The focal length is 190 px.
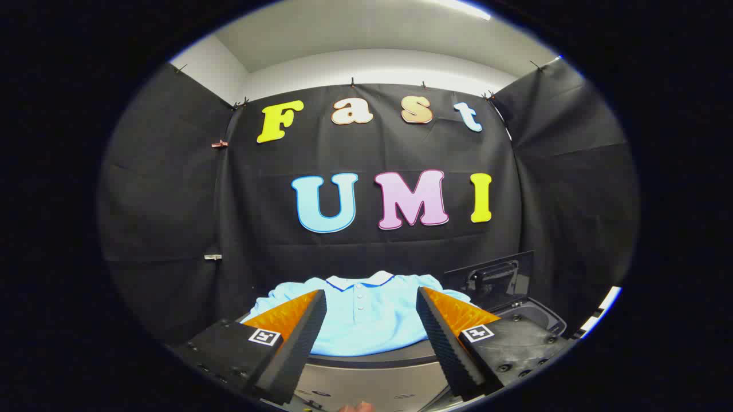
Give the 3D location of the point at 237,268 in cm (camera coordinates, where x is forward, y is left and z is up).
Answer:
(84.2, 77.4, -36.7)

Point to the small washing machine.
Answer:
[532, 317]

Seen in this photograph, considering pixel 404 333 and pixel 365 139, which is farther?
pixel 365 139

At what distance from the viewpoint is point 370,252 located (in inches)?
34.77

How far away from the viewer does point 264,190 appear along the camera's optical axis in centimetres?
88.3

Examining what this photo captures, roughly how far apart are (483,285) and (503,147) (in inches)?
41.07

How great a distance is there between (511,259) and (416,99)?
1112 millimetres

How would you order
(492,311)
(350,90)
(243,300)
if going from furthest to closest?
(350,90), (243,300), (492,311)

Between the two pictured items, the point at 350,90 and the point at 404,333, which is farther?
the point at 350,90

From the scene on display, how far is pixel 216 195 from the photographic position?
84.9 cm

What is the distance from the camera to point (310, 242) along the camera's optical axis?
87.5 cm

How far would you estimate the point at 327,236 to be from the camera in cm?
88.1

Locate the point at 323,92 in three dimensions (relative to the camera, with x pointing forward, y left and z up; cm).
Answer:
(93.1, 30.4, 88.2)

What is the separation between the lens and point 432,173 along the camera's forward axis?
0.915m

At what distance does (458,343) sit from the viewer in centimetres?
6.2

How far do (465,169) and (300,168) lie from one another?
884 millimetres

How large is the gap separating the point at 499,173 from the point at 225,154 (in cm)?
171.8

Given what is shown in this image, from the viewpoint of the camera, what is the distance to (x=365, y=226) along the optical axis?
35.05 inches

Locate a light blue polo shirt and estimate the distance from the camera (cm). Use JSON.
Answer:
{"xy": [366, 320], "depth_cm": 24.5}
